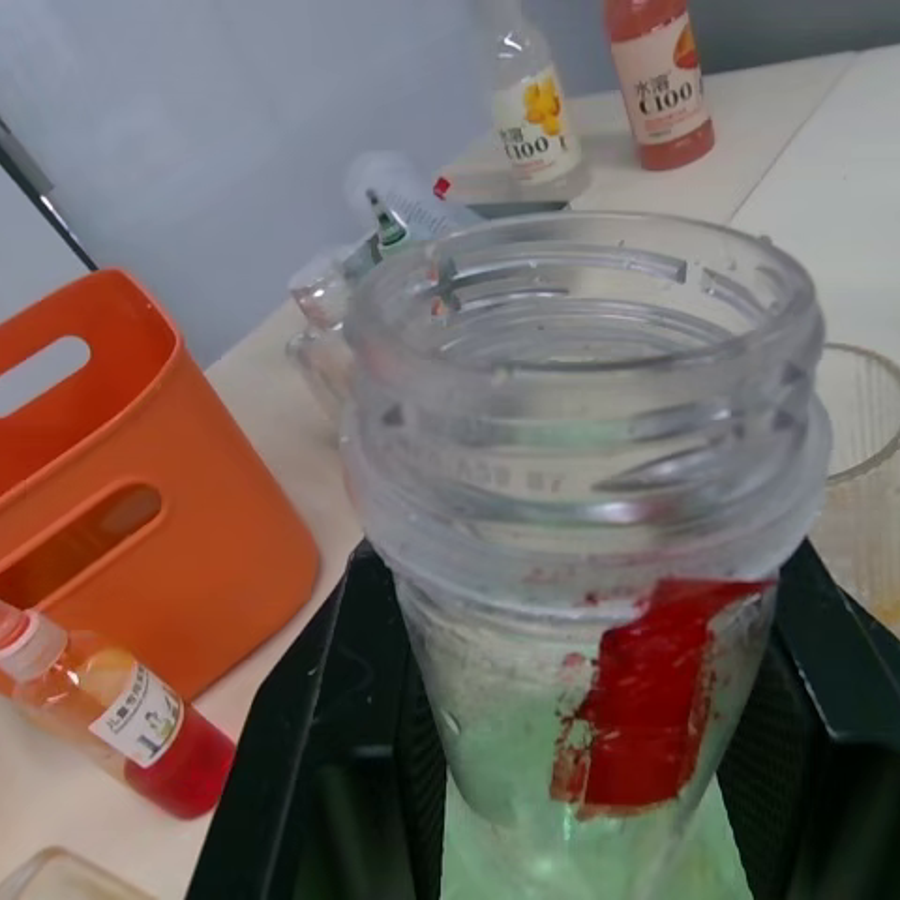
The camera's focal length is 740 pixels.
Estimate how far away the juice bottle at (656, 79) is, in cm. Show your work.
Real size ≈ 6.3 cm
Opposite edges: (620, 89), (700, 69)
Size in pixels = √((700 − 620)² + (89 − 69)²) = 82 px
Distance = focal length × real size / size in pixels = 740 × 6.3 / 82 = 56.9 cm
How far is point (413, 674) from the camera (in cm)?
6.3
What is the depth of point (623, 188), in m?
0.61
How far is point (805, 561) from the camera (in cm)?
6.9
